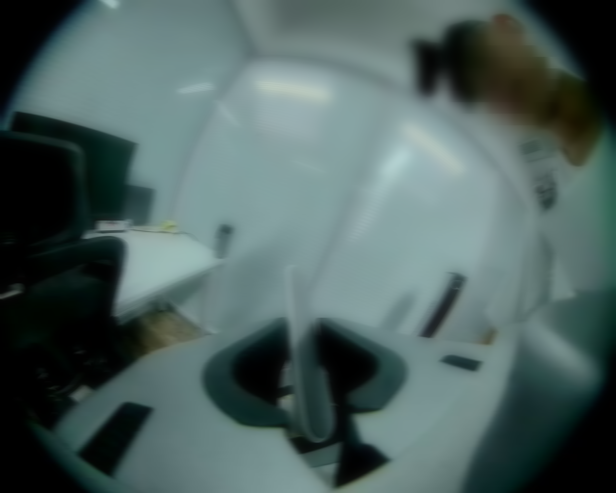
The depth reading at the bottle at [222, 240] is 78.2 cm.
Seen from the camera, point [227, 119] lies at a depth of 75.9 cm.
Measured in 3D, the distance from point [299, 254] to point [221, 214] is 56.6 cm.
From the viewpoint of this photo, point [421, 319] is 85.4 cm away.
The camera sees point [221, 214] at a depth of 84.9 cm.
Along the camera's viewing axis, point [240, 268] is 88.6 cm out.
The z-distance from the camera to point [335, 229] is 81.9 cm.
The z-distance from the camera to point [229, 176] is 81.4 cm.
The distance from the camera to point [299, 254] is 85.2 cm.
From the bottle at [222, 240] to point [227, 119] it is 87.2 cm.
